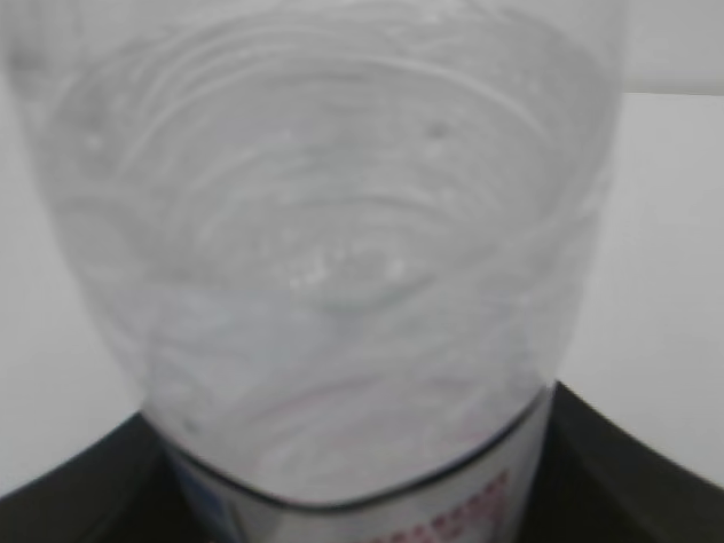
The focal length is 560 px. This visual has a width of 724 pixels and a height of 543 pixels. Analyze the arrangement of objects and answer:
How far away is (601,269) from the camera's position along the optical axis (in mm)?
262

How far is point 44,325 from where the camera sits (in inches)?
10.37

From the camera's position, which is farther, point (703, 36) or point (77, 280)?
point (703, 36)

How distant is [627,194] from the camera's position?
0.30 m

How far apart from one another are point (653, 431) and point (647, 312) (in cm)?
5.8

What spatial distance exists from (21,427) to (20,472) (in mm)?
20

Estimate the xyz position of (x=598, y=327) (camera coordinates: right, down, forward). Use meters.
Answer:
(0.100, 0.023, 0.239)

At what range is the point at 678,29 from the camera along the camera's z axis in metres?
0.35

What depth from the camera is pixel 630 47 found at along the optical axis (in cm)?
36.5

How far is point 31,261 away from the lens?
0.30m

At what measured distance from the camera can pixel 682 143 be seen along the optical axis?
0.33m

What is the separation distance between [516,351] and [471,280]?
0.121ft

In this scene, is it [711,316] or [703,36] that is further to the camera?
[703,36]

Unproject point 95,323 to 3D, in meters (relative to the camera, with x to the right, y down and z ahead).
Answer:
(-0.122, 0.024, 0.261)

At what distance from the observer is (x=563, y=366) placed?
23.0 cm

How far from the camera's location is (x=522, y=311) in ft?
0.78

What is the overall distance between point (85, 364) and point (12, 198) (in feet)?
0.51

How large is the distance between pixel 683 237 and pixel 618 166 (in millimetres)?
63

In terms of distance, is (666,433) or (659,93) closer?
(666,433)

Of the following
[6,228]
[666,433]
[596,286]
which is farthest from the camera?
[6,228]

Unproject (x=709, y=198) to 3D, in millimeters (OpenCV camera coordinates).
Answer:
(181, -38, 292)

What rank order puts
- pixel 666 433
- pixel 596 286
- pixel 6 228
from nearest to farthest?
pixel 666 433 < pixel 596 286 < pixel 6 228

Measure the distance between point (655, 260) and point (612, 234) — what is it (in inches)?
0.95
